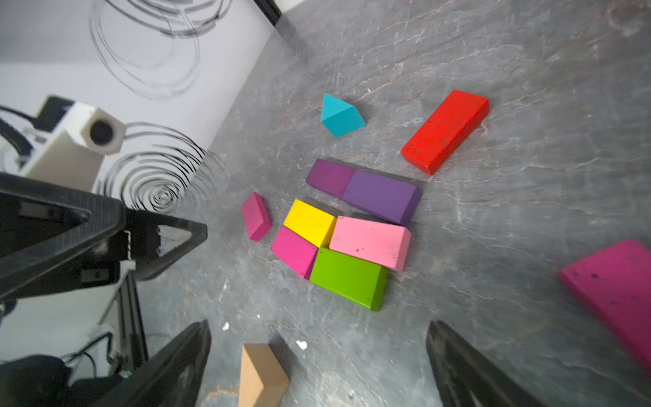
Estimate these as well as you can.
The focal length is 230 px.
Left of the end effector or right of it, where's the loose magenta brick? Left, no doubt.
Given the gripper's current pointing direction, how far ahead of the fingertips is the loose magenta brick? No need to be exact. I'd say 18 centimetres.
